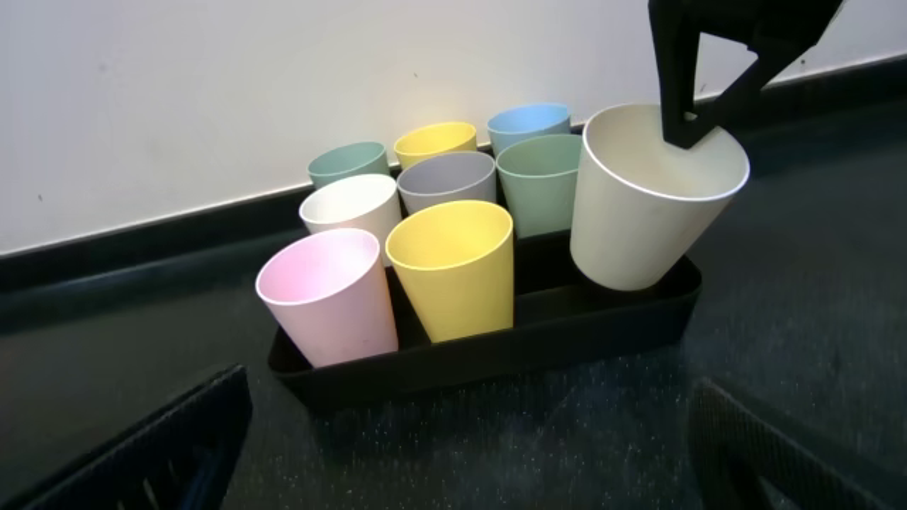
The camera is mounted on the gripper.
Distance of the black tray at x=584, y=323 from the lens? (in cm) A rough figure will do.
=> 26 cm.
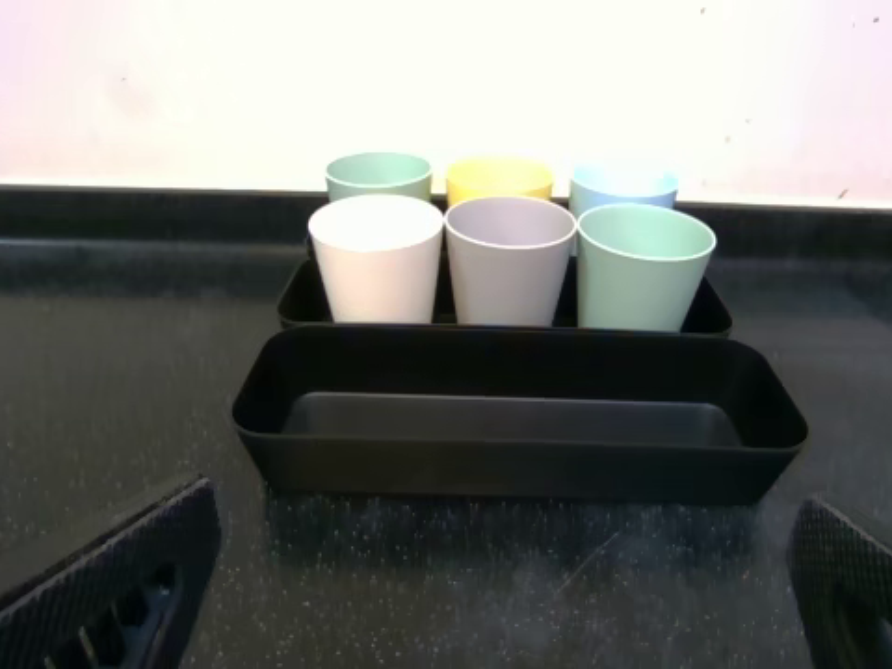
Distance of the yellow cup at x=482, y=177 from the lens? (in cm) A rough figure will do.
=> 46 cm.
